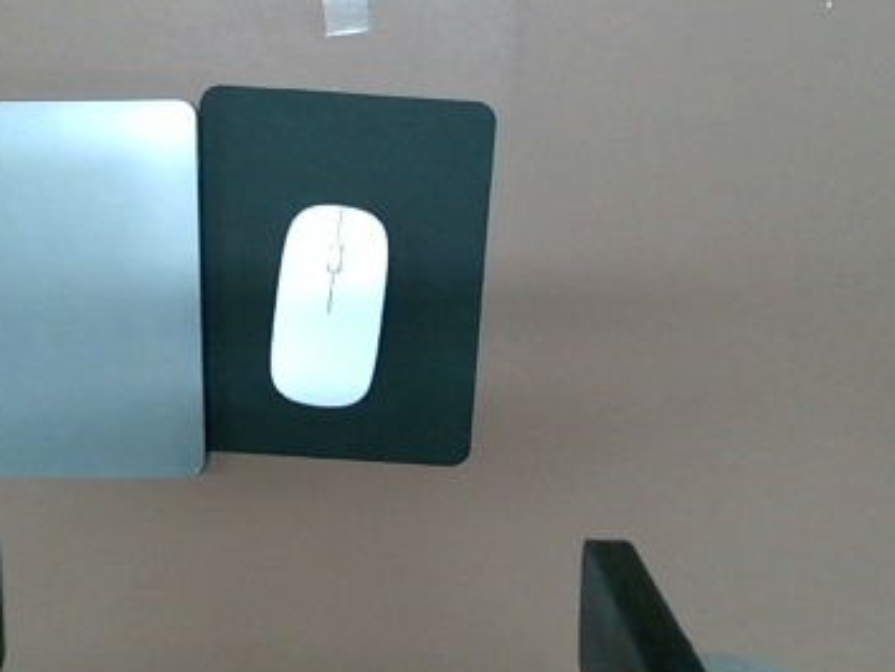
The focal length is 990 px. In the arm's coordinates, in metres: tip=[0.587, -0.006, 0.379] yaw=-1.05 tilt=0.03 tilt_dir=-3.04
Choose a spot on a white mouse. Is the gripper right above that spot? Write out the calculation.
White mouse: at (333, 257)
Where the gripper would land: (346, 225)
Gap right in the picture ≈ -0.007 m
Gap up in the picture ≈ -0.017 m
Picture right, in the arm's axes = (cos(yaw), sin(yaw)) = (cos(-1.05), sin(-1.05)) = (0.498, -0.867)
Picture up, in the arm's axes = (-sin(yaw), cos(yaw)) = (0.867, 0.498)
Move = gap right × picture right + gap up × picture up = -0.007 × (0.498, -0.867) + (-0.017) × (0.867, 0.498) = (-0.018, -0.002) m
Goal = tip + move = (0.587, -0.006) + (-0.018, -0.002) = (0.569, -0.008) m
Distance to move = √((-0.018)² + (-0.002)²) = 0.018 m
Lined up (within 0.02 m)? 0.018 < 0.02, so yes
